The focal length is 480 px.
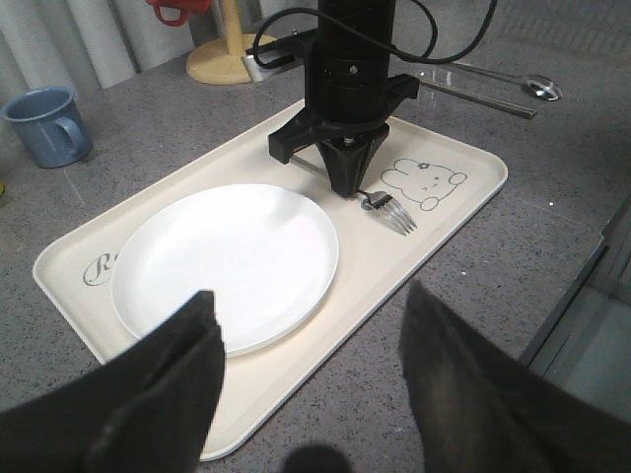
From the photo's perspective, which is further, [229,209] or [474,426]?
[229,209]

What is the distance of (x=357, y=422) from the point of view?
0.993ft

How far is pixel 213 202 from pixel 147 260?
3.30 inches

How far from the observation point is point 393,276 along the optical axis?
0.383 metres

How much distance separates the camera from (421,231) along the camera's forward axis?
417 mm

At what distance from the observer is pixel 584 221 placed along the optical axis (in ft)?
1.338

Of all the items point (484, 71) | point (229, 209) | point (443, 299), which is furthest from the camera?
point (484, 71)

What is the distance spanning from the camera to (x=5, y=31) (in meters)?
0.597

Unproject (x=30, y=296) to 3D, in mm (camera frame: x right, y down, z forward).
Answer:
(-242, 69, 412)

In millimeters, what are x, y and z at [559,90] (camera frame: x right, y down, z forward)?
(278, -143, 558)

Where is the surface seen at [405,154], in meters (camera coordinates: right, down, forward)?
(0.093, -0.063, 0.502)

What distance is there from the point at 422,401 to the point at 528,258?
0.315m

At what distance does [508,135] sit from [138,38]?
551 mm

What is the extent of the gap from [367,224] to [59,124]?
0.350 metres

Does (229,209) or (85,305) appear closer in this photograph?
(85,305)

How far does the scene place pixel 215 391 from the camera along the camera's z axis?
0.356ft

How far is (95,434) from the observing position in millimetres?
63

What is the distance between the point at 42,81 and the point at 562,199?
0.639 metres

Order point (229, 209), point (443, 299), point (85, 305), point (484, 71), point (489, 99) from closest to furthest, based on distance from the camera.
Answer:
point (443, 299) < point (85, 305) < point (229, 209) < point (489, 99) < point (484, 71)

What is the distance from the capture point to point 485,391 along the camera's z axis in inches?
3.06

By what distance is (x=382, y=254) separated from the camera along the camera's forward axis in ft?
1.318

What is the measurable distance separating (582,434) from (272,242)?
0.365 meters
